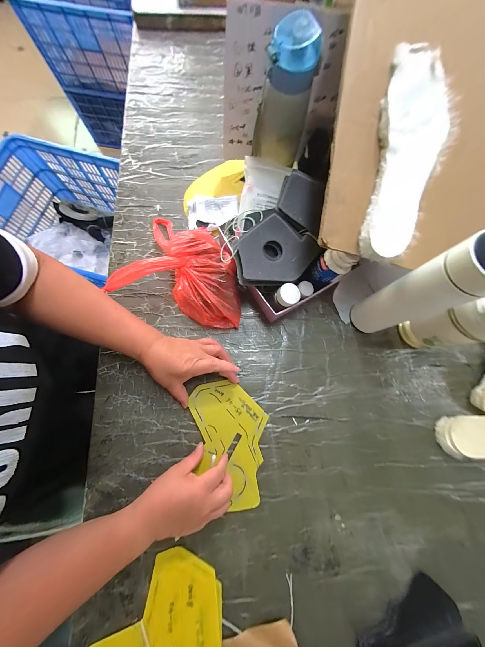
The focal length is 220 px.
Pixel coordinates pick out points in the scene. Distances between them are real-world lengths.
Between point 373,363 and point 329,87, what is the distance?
1.650 ft

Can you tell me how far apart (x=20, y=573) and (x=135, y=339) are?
10.95 inches

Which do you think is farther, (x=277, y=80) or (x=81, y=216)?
(x=81, y=216)

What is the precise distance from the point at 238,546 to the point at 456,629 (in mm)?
331

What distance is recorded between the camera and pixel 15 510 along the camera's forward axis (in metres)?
0.435

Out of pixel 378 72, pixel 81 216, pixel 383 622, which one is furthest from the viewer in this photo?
pixel 81 216

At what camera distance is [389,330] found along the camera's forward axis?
1.393 ft

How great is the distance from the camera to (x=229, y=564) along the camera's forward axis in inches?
12.83

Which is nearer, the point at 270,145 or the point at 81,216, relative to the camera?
the point at 270,145

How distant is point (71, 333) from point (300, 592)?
20.12 inches

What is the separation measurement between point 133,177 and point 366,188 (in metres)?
0.475

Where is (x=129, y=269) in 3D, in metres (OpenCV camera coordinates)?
(-0.182, -0.087, 0.351)

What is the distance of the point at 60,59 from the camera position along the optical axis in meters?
1.022

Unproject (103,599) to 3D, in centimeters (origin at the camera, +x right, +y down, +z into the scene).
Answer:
(-19.9, 39.6, 31.0)

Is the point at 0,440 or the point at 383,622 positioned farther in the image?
the point at 383,622

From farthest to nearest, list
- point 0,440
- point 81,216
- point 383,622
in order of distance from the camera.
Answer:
point 81,216 > point 383,622 > point 0,440

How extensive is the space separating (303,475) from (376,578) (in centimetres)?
16.7

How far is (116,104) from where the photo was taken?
1.178 metres

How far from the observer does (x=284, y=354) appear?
41.1cm

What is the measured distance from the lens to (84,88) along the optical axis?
3.710 feet

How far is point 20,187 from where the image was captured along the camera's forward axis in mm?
781

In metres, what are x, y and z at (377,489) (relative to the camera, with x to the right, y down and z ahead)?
(0.224, 0.276, 0.359)

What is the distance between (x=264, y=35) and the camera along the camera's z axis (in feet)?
1.057
